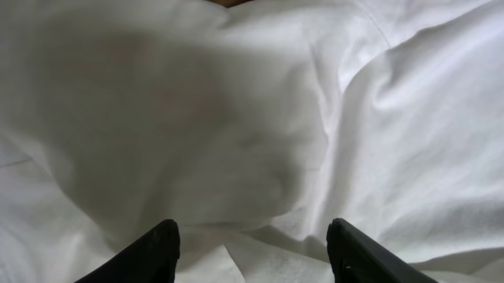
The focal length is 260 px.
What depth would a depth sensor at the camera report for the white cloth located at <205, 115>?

Approximately 12.9cm

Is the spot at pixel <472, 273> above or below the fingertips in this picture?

Below

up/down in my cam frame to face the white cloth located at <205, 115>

Up

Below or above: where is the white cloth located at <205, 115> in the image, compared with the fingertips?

Above

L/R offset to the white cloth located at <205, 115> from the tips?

Left: 2.3cm

